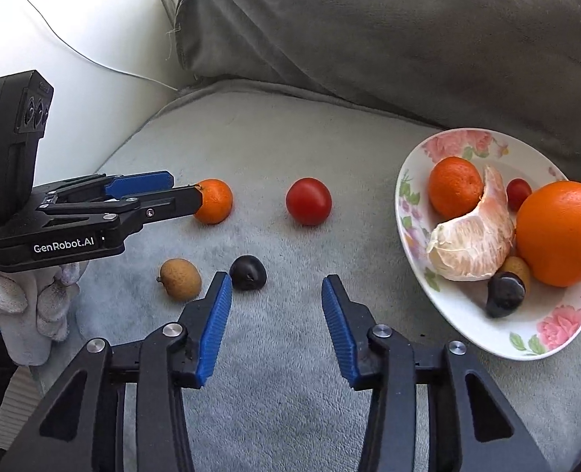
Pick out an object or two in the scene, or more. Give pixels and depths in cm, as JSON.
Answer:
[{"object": "dark plum", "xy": [247, 272], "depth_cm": 16.0}, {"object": "mandarin", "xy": [213, 201], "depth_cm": 19.3}, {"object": "plate", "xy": [465, 329], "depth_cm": 9.9}, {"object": "red tomato", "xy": [309, 201], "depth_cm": 17.2}, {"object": "brown longan", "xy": [180, 285], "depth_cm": 15.6}]

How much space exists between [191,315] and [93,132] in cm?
37.6

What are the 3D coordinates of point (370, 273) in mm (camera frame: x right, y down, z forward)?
(50, 24, 158)

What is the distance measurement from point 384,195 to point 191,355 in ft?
0.56

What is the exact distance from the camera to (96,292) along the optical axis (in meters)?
0.18

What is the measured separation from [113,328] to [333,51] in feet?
1.06

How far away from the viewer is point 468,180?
13.2cm

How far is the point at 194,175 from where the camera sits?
24.6cm

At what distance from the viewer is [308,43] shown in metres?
0.22

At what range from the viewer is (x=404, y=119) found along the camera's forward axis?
237mm

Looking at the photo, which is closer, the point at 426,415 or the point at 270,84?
the point at 426,415

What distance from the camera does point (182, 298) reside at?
0.16 metres

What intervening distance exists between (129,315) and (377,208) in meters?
0.20

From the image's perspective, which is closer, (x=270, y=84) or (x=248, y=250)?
(x=248, y=250)

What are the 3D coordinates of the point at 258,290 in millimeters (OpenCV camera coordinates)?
(-20, 35, 166)

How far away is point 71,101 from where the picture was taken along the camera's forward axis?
237 millimetres

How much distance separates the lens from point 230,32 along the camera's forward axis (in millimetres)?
264

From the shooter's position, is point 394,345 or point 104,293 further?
point 104,293
